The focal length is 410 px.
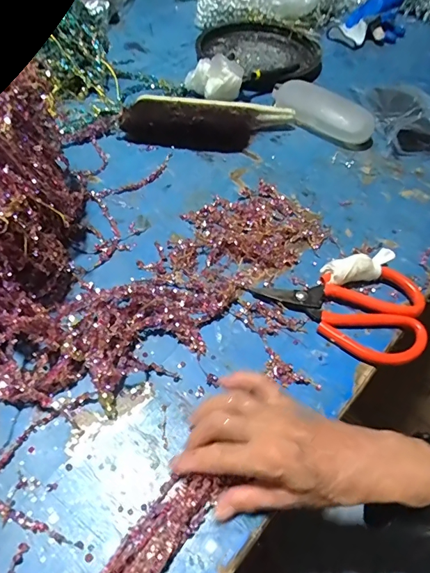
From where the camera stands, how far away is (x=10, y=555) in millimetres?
293

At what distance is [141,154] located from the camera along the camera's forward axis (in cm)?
57.7

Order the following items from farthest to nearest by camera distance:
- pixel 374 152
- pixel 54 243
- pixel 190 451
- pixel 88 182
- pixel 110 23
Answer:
1. pixel 110 23
2. pixel 374 152
3. pixel 88 182
4. pixel 54 243
5. pixel 190 451

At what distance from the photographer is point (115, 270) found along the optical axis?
0.449 m

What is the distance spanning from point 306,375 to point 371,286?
13.9 cm

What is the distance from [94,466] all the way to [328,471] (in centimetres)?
18.4

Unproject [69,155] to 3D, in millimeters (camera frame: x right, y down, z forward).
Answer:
(-203, -182, 570)

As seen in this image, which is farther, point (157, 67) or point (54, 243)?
point (157, 67)

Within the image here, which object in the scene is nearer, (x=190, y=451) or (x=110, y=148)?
(x=190, y=451)

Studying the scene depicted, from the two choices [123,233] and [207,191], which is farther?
[207,191]

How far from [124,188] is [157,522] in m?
0.383

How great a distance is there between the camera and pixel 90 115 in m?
0.612

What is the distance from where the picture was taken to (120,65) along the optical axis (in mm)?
743

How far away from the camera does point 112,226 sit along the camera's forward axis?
484 mm

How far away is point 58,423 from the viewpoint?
1.145 feet

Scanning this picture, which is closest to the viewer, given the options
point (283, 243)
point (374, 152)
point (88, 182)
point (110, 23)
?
point (283, 243)

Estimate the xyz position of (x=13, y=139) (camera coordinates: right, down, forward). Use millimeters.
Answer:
(-181, -132, 368)

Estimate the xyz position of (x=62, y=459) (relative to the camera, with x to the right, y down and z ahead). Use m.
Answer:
(-0.124, 0.140, 0.333)

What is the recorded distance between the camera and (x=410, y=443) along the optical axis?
11.87 inches

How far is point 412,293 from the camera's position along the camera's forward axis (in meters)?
0.436

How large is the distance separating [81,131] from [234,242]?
0.296 metres

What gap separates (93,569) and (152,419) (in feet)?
0.368

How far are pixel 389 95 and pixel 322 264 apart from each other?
386 mm
